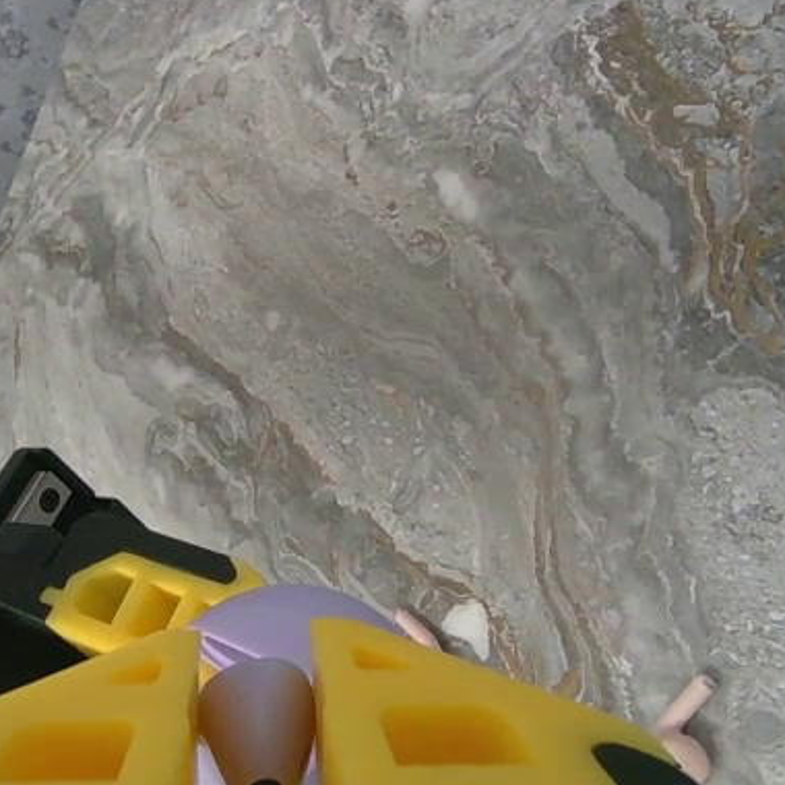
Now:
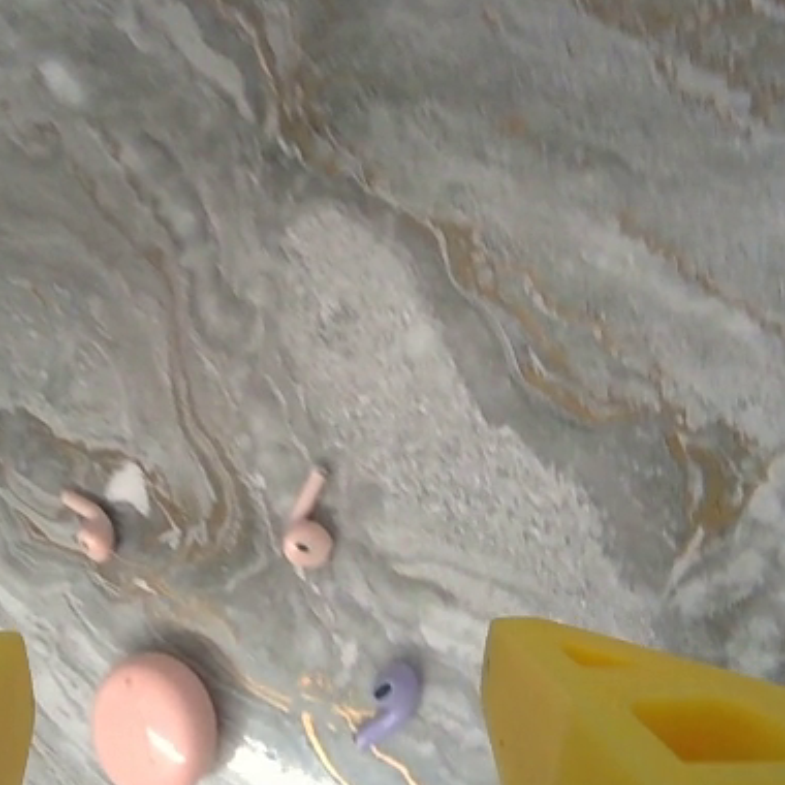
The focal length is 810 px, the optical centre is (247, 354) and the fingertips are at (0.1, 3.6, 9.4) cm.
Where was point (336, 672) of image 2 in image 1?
out of view
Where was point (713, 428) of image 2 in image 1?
out of view
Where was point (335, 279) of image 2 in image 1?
[757, 470]
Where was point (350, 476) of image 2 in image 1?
[743, 697]
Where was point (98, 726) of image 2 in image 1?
out of view
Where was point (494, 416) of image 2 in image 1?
out of view
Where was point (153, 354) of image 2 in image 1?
[519, 496]
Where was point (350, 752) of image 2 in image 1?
out of view
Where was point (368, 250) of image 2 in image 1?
out of view
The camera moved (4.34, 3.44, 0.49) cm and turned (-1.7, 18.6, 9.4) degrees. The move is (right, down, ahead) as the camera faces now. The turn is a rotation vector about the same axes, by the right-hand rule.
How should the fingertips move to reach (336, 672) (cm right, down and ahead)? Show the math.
Same point in image 1: out of view, so can't triangulate
Depth ≈ 26.7 cm
Right of the camera = (x - centre x) · depth / focal length = (336 - 247) · 26.7 / 810 = 2.9 cm
Down from the camera = (y - centre y) · depth / focal length = (672 - 354) · 26.7 / 810 = 10.5 cm
Offset = (right, down, depth) - fingertips = (2.9, 10.5, 26.7) - (0.1, 3.6, 9.4) = (2.8, 6.9, 17.3) cm
Between the fingers? no
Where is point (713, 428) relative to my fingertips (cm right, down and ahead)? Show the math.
Same point in image 1: out of view, so can't triangulate
Depth ≈ 22.1 cm
Right of the camera ≈ 12.9 cm
Down from the camera ≈ 2.1 cm
Offset = (right, down, depth) - fingertips = (12.9, 2.1, 22.1) - (0.1, 3.6, 9.4) = (12.8, -1.5, 12.7) cm
Between the fingers? no
